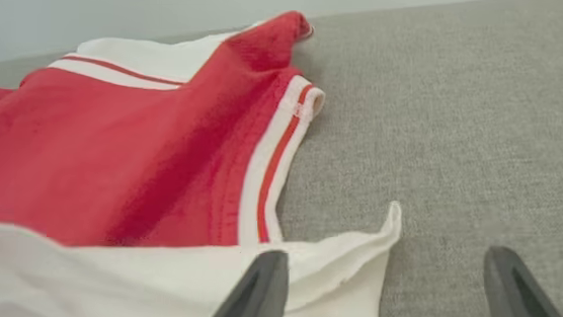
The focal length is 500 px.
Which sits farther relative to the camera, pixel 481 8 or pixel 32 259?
pixel 481 8

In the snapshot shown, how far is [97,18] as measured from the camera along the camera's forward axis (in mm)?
617

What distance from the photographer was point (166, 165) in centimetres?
20.3

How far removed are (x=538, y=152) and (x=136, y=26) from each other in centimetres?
51.5

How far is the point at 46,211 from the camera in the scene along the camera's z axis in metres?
0.210

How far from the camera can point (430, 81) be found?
253mm

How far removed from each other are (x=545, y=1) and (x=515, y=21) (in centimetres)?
5.8

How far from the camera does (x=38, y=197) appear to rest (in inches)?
8.69

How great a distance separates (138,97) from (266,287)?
197mm

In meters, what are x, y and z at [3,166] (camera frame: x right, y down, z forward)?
(-0.118, 0.006, 0.248)

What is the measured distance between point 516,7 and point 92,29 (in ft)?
1.506

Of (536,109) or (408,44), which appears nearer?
(536,109)

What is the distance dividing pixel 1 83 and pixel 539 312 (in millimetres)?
372

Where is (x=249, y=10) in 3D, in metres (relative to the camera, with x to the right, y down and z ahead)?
(-0.029, -0.154, 0.584)

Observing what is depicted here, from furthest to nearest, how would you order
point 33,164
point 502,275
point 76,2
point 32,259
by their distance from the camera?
point 76,2 > point 33,164 > point 32,259 > point 502,275

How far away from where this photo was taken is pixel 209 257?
0.541 ft

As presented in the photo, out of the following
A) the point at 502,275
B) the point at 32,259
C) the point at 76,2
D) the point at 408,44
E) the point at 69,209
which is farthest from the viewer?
the point at 76,2

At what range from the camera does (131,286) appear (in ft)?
0.532

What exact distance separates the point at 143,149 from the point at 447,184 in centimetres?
12.2

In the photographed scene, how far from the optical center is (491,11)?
1.107ft

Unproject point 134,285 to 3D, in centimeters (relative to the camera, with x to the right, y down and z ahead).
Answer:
(-4.5, 3.9, 16.2)

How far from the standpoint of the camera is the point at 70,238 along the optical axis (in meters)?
0.191

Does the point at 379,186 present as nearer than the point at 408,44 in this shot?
Yes
